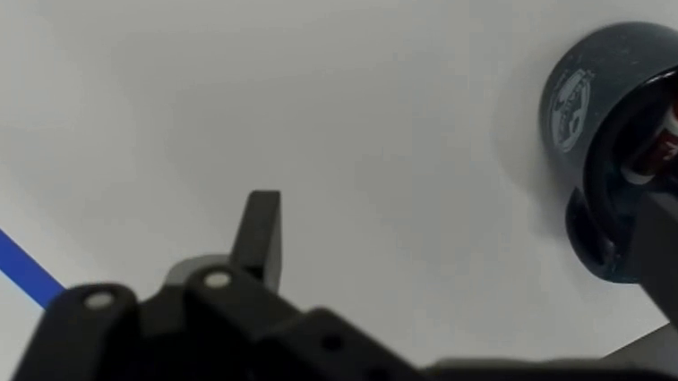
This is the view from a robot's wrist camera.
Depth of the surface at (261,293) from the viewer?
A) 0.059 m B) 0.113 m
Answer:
B)
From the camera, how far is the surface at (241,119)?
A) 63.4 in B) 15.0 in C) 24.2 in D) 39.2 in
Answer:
B)
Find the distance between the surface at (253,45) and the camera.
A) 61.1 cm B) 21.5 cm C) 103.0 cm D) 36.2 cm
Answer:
D)
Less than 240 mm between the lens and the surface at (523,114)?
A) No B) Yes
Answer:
A)
